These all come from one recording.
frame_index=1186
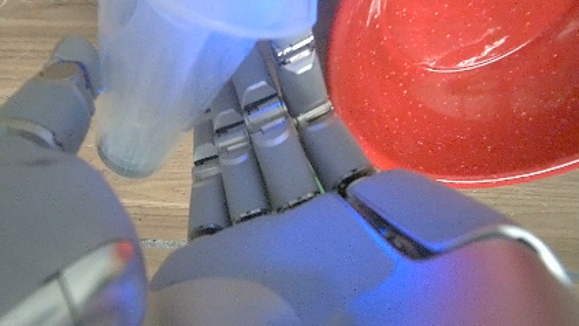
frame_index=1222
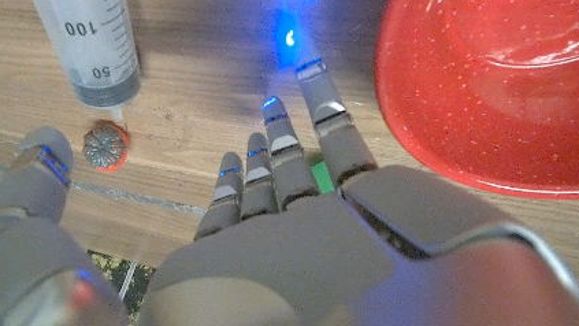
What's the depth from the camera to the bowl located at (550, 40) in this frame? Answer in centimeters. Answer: 16.9
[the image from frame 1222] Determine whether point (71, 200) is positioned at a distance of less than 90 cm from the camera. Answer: yes
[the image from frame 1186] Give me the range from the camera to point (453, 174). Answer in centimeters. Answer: 18.6
